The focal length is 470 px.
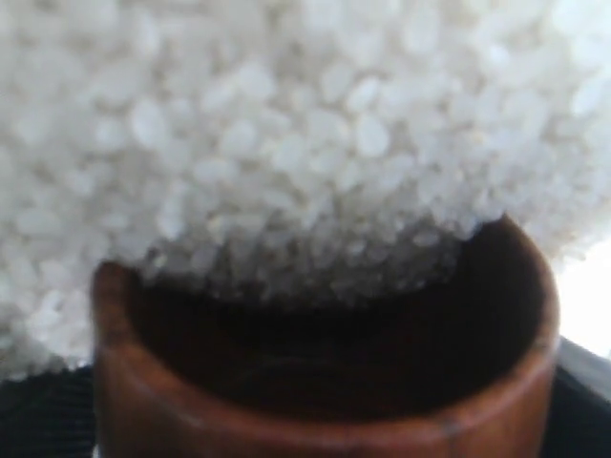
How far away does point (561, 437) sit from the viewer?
0.080 meters

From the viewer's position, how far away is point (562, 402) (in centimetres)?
7.8

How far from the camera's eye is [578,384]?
0.075 meters

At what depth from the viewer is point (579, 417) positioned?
0.075 m
